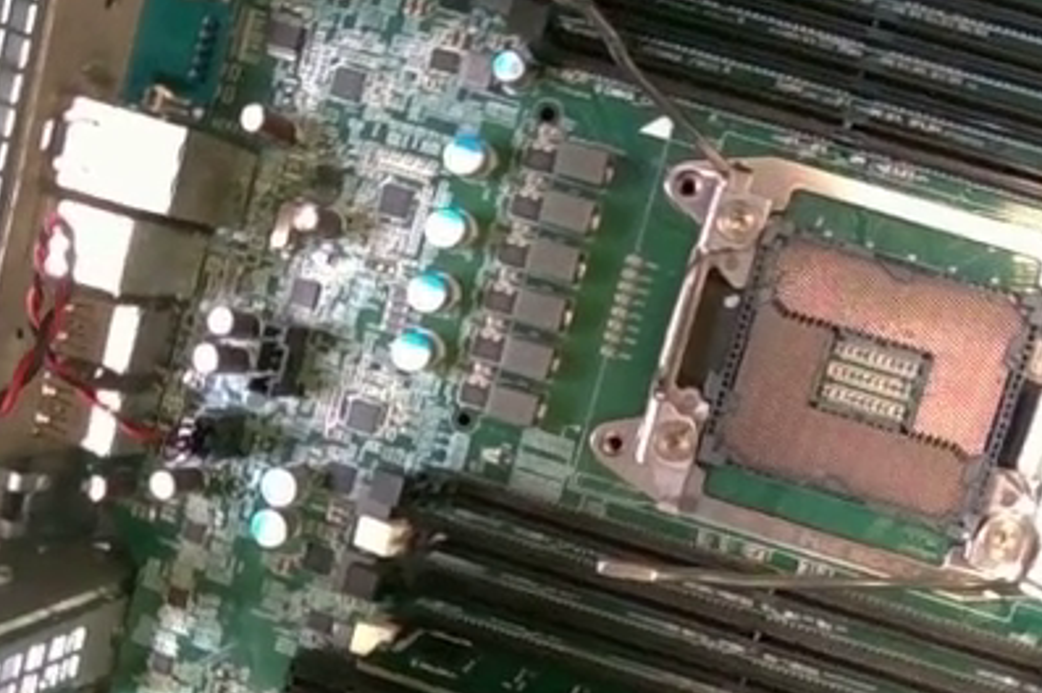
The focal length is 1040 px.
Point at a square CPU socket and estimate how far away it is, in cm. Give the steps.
Position in the image: (870, 376)
Edge pixels: (734, 343), (1010, 420)
Size in the image = sqrt((1010 - 734)^2 + (420 - 343)^2) = 287 px
Real size: about 5.9 cm
Depth = focal length * real size / size in the image = 1040 * 5.9 / 287 = 21.4 cm
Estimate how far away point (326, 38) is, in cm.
21.9
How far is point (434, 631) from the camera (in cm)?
22.1
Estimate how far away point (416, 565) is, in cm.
21.7
